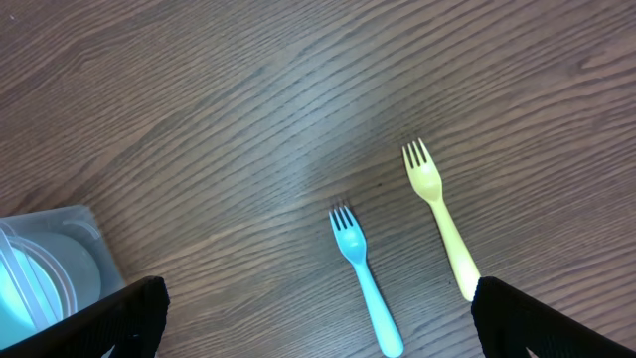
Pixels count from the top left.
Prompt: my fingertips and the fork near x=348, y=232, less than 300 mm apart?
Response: Yes

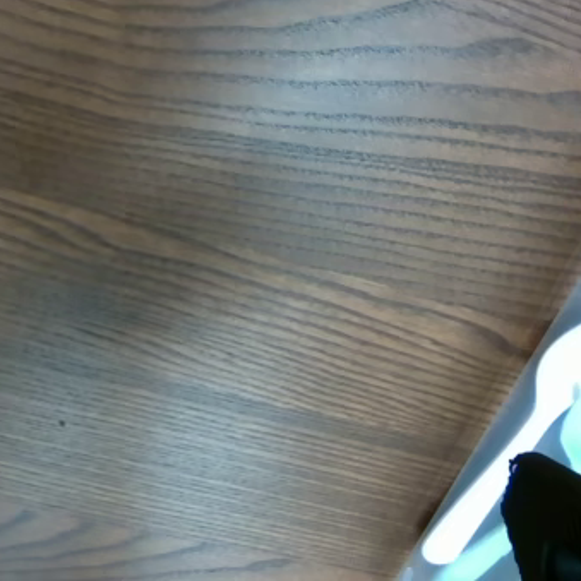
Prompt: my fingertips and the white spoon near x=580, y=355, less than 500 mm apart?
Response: Yes

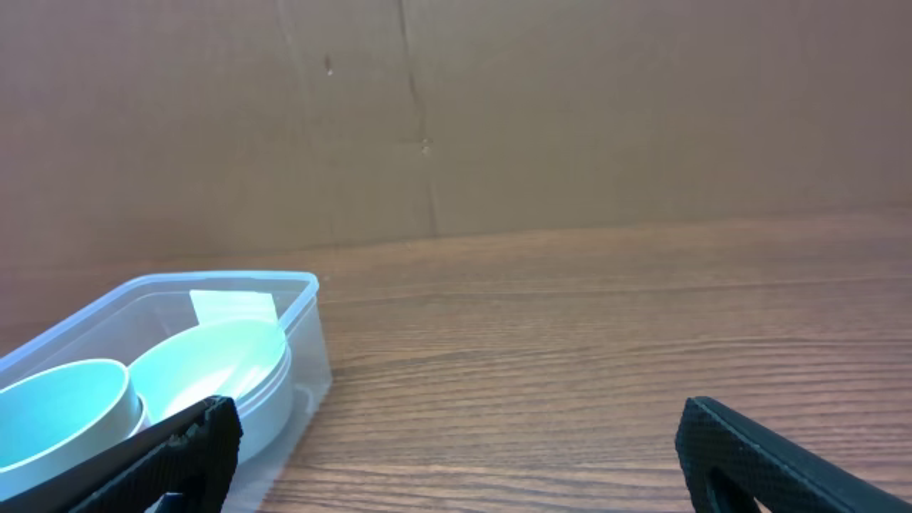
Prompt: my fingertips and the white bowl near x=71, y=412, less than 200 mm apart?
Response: No

